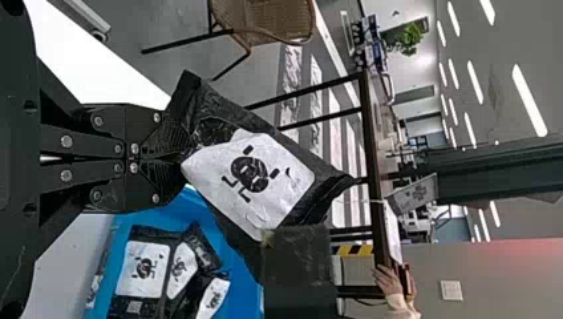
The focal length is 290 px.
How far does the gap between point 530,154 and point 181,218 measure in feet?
5.711

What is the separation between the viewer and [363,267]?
230.9cm

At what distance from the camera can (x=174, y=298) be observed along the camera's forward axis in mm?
403

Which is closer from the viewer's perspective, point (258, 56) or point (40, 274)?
point (40, 274)

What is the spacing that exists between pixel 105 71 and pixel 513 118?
19.869 feet

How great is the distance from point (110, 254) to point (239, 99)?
1.961m

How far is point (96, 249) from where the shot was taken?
36.1 cm

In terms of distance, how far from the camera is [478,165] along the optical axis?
1.556m

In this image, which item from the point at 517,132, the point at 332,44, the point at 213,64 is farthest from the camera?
the point at 332,44

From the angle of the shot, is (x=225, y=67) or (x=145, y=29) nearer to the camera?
(x=145, y=29)

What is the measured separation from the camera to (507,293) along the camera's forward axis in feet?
5.846

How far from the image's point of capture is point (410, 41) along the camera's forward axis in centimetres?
791.3

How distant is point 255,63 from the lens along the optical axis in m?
2.533

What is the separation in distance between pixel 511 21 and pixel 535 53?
807mm

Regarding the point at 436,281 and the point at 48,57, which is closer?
the point at 48,57

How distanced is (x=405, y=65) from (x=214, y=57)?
25.306 feet

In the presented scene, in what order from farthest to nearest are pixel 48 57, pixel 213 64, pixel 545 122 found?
pixel 545 122
pixel 213 64
pixel 48 57

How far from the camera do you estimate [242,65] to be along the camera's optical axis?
2304mm

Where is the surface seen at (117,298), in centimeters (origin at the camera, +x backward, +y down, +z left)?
(-34.1, 16.8, 19.7)

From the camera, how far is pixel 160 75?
1.524 m

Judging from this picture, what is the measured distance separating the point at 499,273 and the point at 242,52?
2423 millimetres

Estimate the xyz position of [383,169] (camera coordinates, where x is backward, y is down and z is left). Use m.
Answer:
(-1.469, 0.056, -0.518)

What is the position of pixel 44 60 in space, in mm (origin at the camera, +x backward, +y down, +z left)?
(-349, -120, 291)
